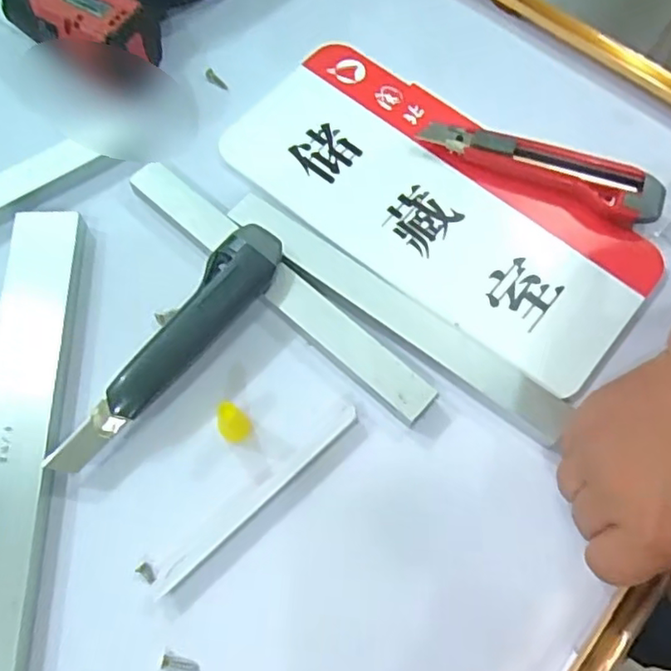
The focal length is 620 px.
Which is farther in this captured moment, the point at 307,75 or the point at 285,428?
the point at 307,75

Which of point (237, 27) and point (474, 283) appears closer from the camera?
point (474, 283)

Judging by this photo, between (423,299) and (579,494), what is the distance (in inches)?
5.81

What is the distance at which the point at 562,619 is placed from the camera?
1.081ft

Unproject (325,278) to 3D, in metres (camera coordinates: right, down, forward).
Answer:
(-0.006, -0.036, 0.392)

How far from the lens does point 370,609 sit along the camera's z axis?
1.097 ft

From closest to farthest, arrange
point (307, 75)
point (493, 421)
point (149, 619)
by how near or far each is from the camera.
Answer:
point (149, 619), point (493, 421), point (307, 75)

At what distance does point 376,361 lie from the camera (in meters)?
0.37

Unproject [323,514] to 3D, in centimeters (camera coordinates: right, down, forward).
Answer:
(-0.7, 10.2, 35.2)

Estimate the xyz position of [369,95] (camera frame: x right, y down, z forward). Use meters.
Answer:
(0.026, -0.180, 0.466)

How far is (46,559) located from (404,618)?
0.650ft

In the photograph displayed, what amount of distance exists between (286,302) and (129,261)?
0.384ft

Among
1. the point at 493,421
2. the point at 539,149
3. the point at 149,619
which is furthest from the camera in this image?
the point at 539,149

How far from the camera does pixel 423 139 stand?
1.450 ft

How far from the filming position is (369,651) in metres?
0.33

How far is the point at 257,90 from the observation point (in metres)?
0.47

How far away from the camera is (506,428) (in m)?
0.37

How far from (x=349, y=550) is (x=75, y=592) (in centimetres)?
14.9

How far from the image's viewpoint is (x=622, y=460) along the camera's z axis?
0.28 meters

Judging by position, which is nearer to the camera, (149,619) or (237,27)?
(149,619)

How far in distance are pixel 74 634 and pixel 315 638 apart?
0.13m

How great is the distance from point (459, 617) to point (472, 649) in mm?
16

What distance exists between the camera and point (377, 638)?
1.079ft
